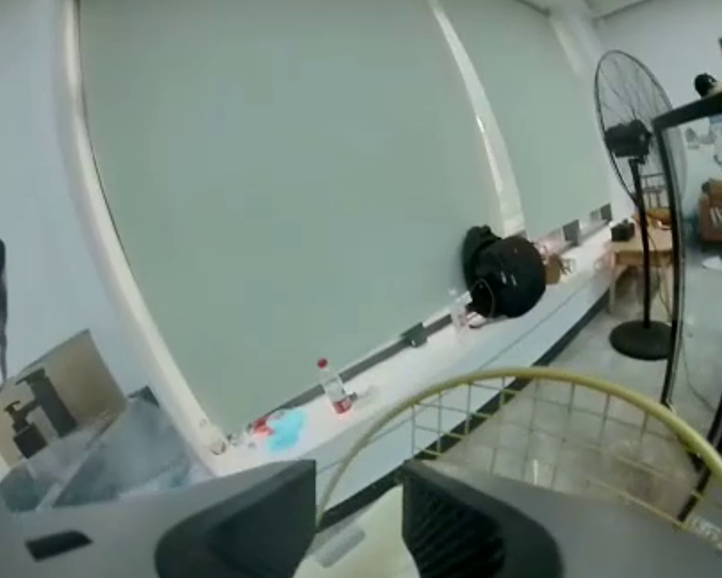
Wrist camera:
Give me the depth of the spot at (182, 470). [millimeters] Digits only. 527
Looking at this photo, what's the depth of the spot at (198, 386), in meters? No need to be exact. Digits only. 0.75
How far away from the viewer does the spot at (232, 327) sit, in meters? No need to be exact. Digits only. 0.82
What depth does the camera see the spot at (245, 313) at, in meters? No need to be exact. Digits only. 0.84
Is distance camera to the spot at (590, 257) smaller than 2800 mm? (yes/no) Yes.
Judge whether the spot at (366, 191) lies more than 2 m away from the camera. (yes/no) No.
